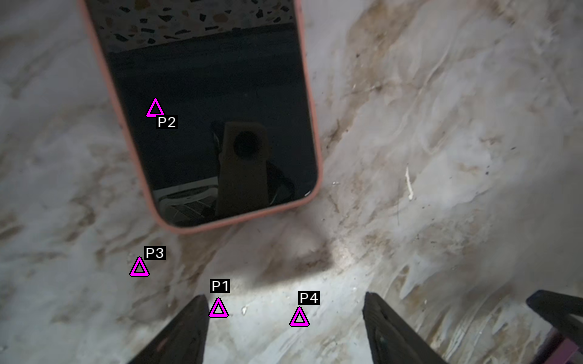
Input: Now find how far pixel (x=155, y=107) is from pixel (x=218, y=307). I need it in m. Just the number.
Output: 0.091
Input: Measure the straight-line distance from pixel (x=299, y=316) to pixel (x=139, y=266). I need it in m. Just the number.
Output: 0.085
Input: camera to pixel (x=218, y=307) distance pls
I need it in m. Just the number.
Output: 0.105
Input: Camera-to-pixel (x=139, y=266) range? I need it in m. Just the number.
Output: 0.094
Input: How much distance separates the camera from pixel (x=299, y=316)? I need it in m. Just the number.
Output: 0.116
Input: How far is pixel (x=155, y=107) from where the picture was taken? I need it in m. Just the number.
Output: 0.075
